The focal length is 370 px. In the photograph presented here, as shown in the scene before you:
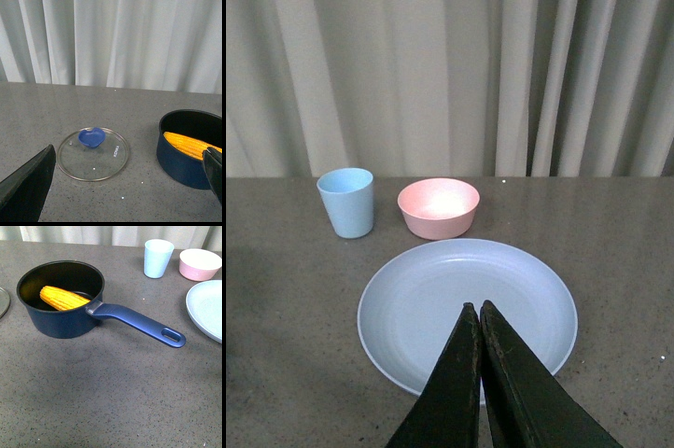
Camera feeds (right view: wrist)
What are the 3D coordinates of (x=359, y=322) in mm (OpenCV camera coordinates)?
(-90, 99, 370)

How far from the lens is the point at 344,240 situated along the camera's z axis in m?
0.55

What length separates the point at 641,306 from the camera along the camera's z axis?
428 millimetres

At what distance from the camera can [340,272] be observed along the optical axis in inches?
19.01

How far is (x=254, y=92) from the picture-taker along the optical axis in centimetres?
63.6

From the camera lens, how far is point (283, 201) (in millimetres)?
649

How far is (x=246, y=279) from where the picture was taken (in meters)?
0.47

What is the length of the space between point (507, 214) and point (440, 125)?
0.20m

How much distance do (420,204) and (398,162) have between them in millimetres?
176

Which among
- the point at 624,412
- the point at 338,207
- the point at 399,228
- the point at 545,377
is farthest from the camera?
the point at 399,228

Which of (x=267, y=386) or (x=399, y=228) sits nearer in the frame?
(x=267, y=386)

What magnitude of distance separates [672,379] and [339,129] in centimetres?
60.6

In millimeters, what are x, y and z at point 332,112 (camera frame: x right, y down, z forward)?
(-204, -194, 645)

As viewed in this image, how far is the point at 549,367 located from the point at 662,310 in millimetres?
179

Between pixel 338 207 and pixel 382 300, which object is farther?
pixel 338 207

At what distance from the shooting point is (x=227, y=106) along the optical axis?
644 millimetres

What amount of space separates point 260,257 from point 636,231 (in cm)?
55.2

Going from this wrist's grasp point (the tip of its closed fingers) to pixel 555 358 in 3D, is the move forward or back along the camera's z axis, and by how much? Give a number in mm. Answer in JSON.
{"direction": "forward", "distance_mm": 243}

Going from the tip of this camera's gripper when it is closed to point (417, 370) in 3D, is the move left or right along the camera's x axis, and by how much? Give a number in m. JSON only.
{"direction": "left", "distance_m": 0.038}

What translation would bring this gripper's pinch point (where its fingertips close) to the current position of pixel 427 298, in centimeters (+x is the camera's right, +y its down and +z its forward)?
(-3.4, 6.2, 33.0)

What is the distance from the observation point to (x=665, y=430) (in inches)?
12.10

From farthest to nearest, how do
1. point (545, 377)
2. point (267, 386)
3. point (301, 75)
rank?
point (301, 75) > point (267, 386) > point (545, 377)

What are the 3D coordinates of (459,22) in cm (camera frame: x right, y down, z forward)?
(1.3, -30.7, 56.6)

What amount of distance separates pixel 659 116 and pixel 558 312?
0.46 meters

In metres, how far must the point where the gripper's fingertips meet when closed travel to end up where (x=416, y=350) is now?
0.29

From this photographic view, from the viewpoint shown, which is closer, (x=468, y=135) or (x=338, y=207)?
(x=338, y=207)

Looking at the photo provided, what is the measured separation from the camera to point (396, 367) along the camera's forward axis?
345 millimetres
